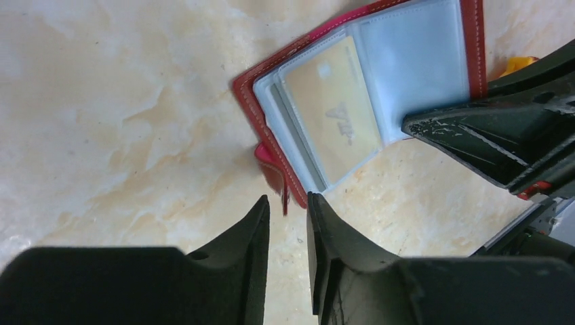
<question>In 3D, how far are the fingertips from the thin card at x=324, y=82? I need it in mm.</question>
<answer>84</answer>
